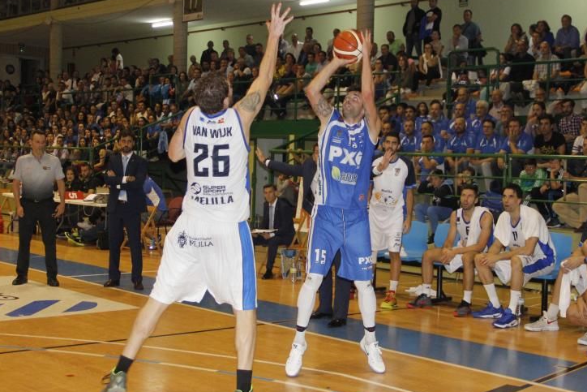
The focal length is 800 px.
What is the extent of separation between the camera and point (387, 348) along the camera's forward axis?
7.25m

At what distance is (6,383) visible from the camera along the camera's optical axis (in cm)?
568

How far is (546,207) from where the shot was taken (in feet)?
37.3

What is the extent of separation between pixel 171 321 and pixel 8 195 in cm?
1006

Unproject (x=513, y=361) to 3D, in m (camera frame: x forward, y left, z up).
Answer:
(6.89, -1.91, -1.44)

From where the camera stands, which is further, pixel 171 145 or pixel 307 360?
pixel 307 360

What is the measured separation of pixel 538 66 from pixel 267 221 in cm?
599

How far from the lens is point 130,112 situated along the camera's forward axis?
71.0 feet

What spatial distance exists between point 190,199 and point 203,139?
1.30 ft

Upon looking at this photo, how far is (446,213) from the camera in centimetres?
1172

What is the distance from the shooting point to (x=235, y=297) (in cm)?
499

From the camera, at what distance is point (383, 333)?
26.0ft

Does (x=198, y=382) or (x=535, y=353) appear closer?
(x=198, y=382)

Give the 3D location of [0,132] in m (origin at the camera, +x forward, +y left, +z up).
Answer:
(26.36, 9.59, 2.07)

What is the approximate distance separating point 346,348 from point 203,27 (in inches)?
879

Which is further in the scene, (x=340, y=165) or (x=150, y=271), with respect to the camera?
(x=150, y=271)

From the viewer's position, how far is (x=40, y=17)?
28.6 metres

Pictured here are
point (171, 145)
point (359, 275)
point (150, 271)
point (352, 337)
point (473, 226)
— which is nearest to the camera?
point (171, 145)

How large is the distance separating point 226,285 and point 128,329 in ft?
9.59

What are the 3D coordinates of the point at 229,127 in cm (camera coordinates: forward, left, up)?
(503, 40, 43)

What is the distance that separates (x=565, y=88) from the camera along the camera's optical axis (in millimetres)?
14188

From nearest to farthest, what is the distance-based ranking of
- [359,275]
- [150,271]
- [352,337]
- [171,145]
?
[171,145] < [359,275] < [352,337] < [150,271]

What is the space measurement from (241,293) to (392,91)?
1227cm
